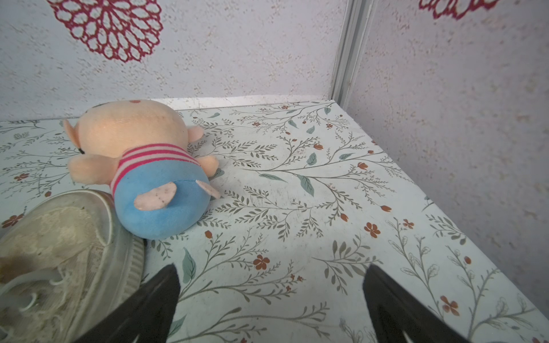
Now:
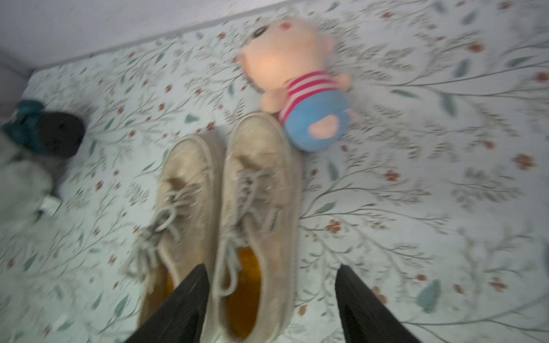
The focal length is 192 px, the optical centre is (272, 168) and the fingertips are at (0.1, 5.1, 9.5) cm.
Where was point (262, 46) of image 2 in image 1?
[98, 112]
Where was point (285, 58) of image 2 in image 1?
[124, 125]
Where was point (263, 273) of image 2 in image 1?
out of view
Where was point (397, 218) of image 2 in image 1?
[268, 325]
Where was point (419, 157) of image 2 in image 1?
[288, 235]
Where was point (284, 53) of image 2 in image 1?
[124, 121]
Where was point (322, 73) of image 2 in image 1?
[175, 147]
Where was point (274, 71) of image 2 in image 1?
[109, 137]
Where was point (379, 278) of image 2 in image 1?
out of view
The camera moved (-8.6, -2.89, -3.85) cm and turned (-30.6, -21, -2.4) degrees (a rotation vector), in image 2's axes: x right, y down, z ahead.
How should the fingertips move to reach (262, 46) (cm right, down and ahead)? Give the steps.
In image 1: (98, 112)
Lens distortion: small
Corrected for the turn = (98, 112) rotated by (30.6, 21, 2.4) degrees = (169, -6)
Disparity in x = 169 - 262 = -93 px
Pixels from centre = 169 - 272 = -103 px
Depth = (focal length * move right - pixels from centre * move ahead) / disparity = (192 * (-8.6) - (-103) * (-3.85)) / (-93) = (-1651.2 - 396.55) / (-93) = -2047.75 / (-93) = 22.0 cm
Right of the camera ≈ -1.1 cm
Down from the camera ≈ -13.0 cm
From the fingertips = (right, down, depth) - fingertips = (-1.1, -13.0, 22.0) - (0.1, 5.1, 9.5) = (-1.2, -18.1, 12.5) cm
Between the fingers? no
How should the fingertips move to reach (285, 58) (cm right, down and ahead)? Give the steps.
In image 1: (124, 125)
Lens distortion: small
Corrected for the turn = (124, 125) rotated by (30.6, 21, 2.4) degrees = (194, 7)
Disparity in x = 194 - 285 = -91 px
Pixels from centre = 194 - 272 = -78 px
Depth = (focal length * move right - pixels from centre * move ahead) / disparity = (192 * (-8.6) - (-78) * (-3.85)) / (-91) = (-1651.2 - 300.3) / (-91) = -1951.5 / (-91) = 21.4 cm
Right of the camera ≈ 1.5 cm
Down from the camera ≈ -11.4 cm
From the fingertips = (right, down, depth) - fingertips = (1.5, -11.4, 21.4) - (0.1, 5.1, 9.5) = (1.4, -16.5, 11.9) cm
Between the fingers? no
